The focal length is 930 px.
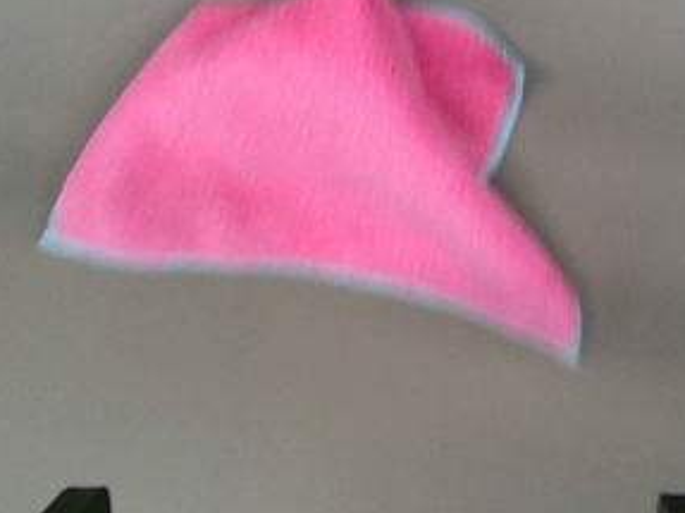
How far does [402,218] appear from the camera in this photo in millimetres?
365

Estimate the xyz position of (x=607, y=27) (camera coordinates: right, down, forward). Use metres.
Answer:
(0.103, -0.089, 0.344)

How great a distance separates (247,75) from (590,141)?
0.454 feet

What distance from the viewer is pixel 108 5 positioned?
362 mm

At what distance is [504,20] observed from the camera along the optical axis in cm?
34.8

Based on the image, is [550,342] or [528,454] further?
[528,454]

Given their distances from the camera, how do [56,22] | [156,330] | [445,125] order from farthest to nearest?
[156,330] > [56,22] > [445,125]

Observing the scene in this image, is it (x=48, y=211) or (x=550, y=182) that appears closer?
(x=550, y=182)

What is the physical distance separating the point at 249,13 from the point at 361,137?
6.4 cm

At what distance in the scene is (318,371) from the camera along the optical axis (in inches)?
16.34

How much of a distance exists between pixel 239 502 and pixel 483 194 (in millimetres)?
194

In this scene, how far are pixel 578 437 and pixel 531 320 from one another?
67 mm

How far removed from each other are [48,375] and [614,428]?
252mm

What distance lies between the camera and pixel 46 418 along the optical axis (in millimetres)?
437

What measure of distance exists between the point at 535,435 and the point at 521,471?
2.0 centimetres

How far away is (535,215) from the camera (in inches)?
14.86

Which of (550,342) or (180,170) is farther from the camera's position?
(550,342)

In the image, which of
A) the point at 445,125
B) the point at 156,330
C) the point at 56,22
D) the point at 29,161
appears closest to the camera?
the point at 445,125

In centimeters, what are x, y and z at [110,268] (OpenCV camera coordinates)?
(-9.6, 0.4, 40.6)

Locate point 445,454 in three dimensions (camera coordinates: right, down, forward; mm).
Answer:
(47, 89, 425)

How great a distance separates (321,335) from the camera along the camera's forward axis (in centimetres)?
40.8

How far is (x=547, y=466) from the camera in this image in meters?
0.42

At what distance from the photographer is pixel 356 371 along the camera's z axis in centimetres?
41.3
